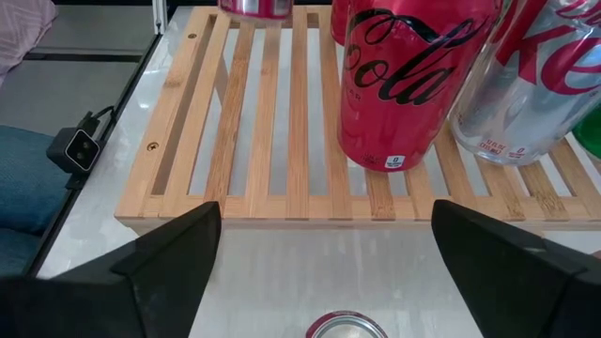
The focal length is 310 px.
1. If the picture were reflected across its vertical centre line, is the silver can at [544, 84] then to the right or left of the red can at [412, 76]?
Left.
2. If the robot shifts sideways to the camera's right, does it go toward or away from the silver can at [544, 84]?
Toward.
